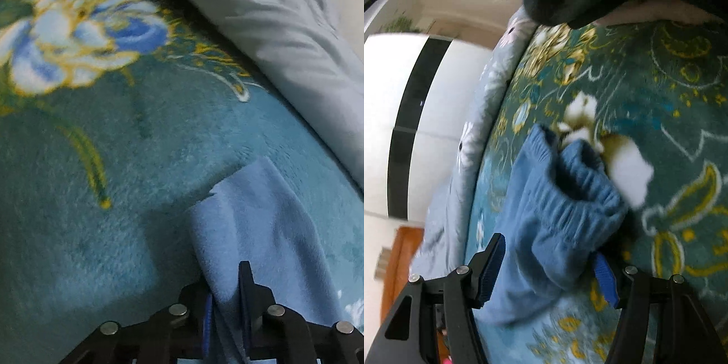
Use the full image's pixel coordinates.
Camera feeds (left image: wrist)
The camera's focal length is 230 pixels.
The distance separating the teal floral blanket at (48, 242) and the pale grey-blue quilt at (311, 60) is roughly 260 mm.
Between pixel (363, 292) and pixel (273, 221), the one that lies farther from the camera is pixel (363, 292).
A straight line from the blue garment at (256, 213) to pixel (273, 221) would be 14 mm long.
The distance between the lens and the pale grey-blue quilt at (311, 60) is 177 mm.
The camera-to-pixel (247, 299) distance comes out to 78 mm.
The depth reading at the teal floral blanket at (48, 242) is 88 mm.
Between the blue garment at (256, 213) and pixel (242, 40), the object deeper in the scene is pixel (242, 40).
